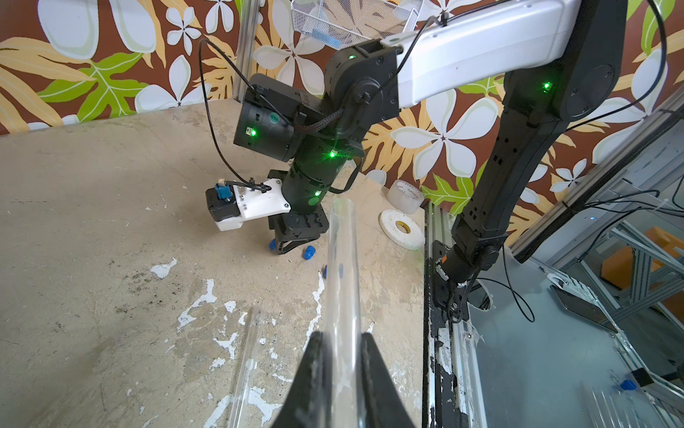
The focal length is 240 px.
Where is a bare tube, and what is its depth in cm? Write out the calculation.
Position in the image: (340, 304)
Edges: (323, 314), (359, 312)
Size in pixels = sqrt((359 - 323)**2 + (314 - 312)**2) = 36 px
True size ~ 1.4 cm
Distance from the camera = focal length * true size / size in pixels = 240 * 1.4 / 36 = 9.3 cm
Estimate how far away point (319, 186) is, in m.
0.295
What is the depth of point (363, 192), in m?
0.668
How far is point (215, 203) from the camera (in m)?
0.281
